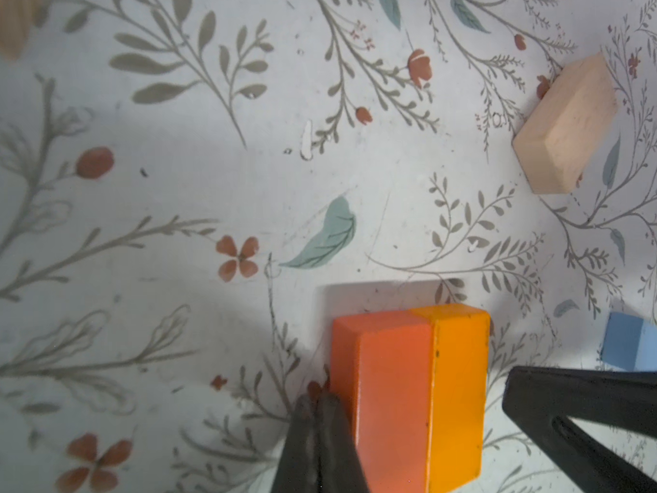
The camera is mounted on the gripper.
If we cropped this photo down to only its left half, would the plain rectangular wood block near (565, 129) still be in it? no
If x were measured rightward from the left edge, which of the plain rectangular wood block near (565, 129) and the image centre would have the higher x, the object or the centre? the object
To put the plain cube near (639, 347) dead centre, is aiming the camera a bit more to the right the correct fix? yes
